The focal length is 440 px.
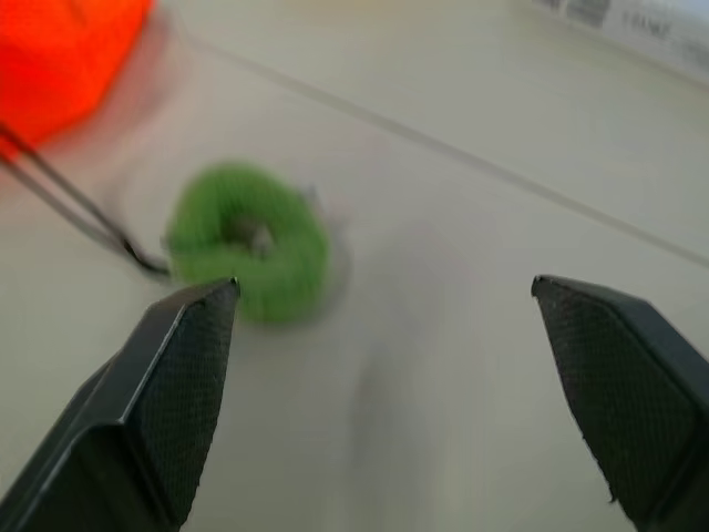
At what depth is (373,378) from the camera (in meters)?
0.151

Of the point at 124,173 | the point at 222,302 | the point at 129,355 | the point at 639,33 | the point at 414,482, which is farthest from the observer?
the point at 639,33

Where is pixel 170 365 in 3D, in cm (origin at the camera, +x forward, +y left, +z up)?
(6.5, 2.7, -1.5)

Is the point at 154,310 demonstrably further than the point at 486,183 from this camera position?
No

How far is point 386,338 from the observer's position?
0.161 m

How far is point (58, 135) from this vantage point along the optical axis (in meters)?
0.220

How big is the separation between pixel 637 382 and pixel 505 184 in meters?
0.167

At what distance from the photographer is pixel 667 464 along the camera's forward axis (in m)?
0.061

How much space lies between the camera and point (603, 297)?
76mm

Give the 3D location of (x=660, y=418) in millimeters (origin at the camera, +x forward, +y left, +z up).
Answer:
(61, -44, -22)

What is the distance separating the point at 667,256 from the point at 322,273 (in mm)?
157

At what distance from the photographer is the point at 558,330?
0.298 feet

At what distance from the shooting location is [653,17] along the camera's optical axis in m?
0.281

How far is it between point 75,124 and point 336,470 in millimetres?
214

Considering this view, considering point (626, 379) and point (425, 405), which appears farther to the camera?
point (425, 405)

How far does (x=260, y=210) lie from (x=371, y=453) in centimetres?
9.8

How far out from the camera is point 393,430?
0.139 meters

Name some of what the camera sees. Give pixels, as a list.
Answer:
- ring (249, 243)
